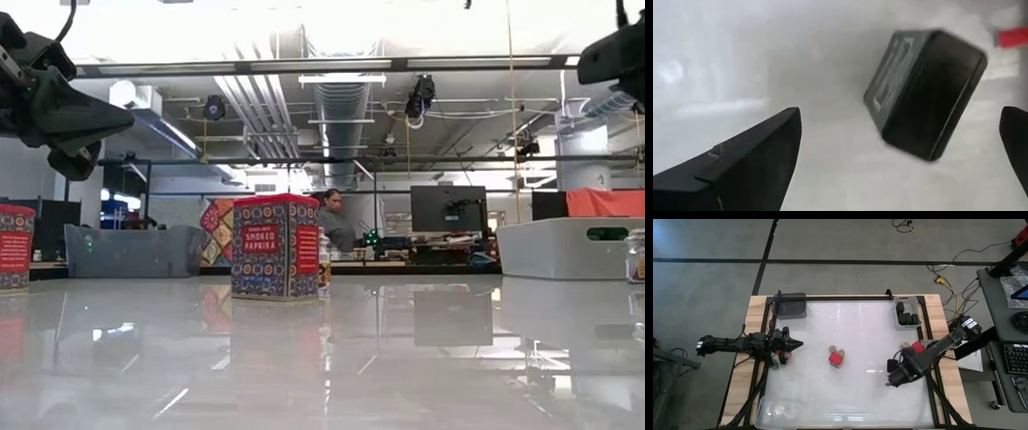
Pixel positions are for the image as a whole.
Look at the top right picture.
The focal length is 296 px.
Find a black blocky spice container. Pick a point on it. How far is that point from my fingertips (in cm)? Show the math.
Where the fingertips would meet: pixel (910, 124), depth ≈ 10.9 cm
Black blocky spice container: pixel (926, 93), depth ≈ 14.1 cm
Ahead = object depth − fingertip depth = 14.1 − 10.9 = 3.2 cm
Right of the fingertips ≈ 1.1 cm
Down from the fingertips ≈ -0.9 cm
Distance = √(ahead² + right² + down²) = √(3.2² + 1.1² + (-0.9)²) = 3.5 cm
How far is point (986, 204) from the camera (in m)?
0.259
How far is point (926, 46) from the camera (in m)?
0.139
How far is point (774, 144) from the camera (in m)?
0.082
